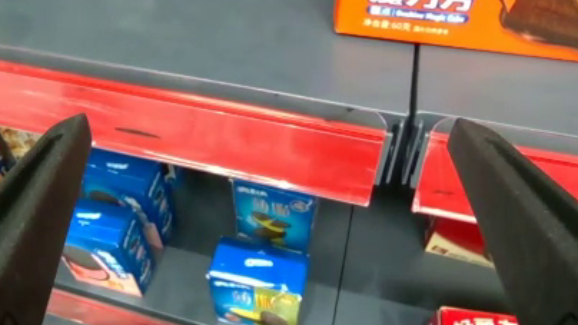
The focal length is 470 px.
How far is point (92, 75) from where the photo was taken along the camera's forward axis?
24.9 centimetres

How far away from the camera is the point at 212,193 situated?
68.8 cm

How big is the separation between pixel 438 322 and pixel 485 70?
32.3 cm

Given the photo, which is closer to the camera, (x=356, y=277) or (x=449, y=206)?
(x=449, y=206)

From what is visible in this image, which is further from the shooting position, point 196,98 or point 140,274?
point 140,274

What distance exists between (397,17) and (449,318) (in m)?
0.347

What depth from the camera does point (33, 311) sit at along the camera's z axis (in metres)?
0.084

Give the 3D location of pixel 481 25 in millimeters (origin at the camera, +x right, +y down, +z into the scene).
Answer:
(96, -69, 243)

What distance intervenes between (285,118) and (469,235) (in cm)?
45.9

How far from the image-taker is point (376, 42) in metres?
0.261

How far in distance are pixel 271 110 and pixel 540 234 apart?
155 millimetres

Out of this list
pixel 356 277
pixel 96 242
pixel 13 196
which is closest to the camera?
pixel 13 196

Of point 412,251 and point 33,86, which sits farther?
point 412,251

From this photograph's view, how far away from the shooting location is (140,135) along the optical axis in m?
0.252

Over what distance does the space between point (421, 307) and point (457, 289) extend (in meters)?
0.053

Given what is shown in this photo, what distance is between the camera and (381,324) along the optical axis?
1.961 ft

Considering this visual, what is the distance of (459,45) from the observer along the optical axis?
0.833ft

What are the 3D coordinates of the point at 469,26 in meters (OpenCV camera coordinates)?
(0.091, -0.069, 0.244)

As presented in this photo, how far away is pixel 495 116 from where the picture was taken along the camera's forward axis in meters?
0.228

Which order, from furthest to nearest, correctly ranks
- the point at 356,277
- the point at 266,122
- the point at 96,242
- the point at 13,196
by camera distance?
1. the point at 356,277
2. the point at 96,242
3. the point at 266,122
4. the point at 13,196

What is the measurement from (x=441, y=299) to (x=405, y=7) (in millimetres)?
469

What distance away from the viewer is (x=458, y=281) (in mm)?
632

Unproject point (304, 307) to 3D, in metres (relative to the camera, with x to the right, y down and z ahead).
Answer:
(0.017, 0.183, 0.606)
